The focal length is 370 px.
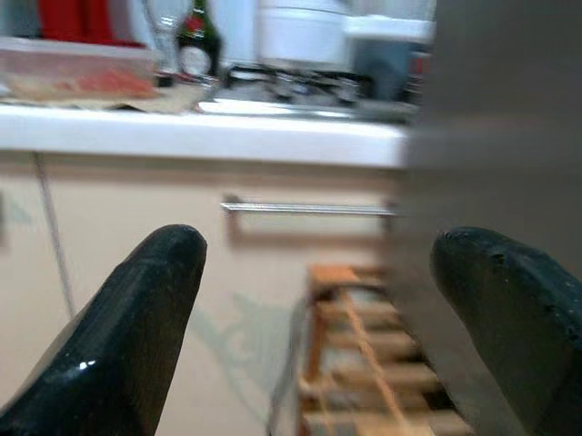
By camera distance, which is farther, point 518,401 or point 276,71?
point 276,71

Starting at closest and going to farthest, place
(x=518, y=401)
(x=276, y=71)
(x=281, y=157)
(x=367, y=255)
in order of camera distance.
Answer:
1. (x=518, y=401)
2. (x=281, y=157)
3. (x=367, y=255)
4. (x=276, y=71)

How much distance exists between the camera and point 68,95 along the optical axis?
0.428 meters

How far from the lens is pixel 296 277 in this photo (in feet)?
1.522

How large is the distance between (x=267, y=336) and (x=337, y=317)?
151 millimetres

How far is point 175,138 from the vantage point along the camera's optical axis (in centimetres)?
37.4

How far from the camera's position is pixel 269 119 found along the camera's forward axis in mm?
400

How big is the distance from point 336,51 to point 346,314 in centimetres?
51.0

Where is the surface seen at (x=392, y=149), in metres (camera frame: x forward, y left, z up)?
(0.396, -0.111, 0.070)

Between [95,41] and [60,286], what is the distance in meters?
0.466

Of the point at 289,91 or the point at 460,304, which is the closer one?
the point at 460,304

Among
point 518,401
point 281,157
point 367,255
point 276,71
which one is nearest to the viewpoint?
point 518,401

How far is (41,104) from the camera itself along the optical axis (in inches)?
15.39

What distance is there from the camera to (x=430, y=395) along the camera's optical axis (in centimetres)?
29.6

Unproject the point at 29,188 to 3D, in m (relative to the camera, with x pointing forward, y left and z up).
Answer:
(0.395, 0.279, 0.028)

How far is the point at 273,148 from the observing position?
38.5cm

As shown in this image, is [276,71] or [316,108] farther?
[276,71]

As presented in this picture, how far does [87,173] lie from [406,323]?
36.3 cm

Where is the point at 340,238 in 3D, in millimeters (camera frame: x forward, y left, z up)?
(444, -62, -29)

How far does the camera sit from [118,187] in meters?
0.401

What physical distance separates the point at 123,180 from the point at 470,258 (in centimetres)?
38.7

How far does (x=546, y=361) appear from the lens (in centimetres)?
6.4

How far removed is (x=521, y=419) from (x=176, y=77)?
2.487 feet
